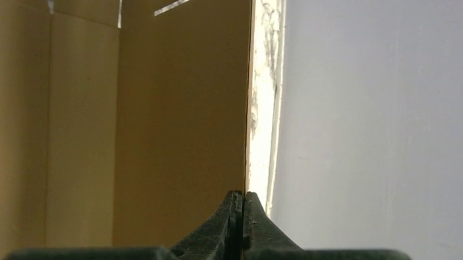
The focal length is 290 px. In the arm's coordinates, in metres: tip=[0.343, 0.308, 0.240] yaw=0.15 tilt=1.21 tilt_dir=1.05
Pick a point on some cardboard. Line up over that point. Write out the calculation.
Cardboard: pixel (109, 105)
Spot straight below the gripper: (59, 178)
Offset right in the image: about 0.041 m
Offset up in the image: about 0.068 m
Image right, in the arm's axes = (cos(yaw), sin(yaw)) = (cos(0.15), sin(0.15)) = (0.989, 0.149)
Image up, in the arm's axes = (-sin(yaw), cos(yaw)) = (-0.149, 0.989)
Move = offset right * image right + offset up * image up = 0.041 * (0.989, 0.149) + 0.068 * (-0.149, 0.989) = (0.030, 0.073) m
Target = tip + move = (0.343, 0.308) + (0.030, 0.073) = (0.373, 0.381) m
Distance to move = sqrt(0.030^2 + 0.073^2) = 0.079 m
Already lined up (within 0.02 m)? 0.079 >= 0.02, so no
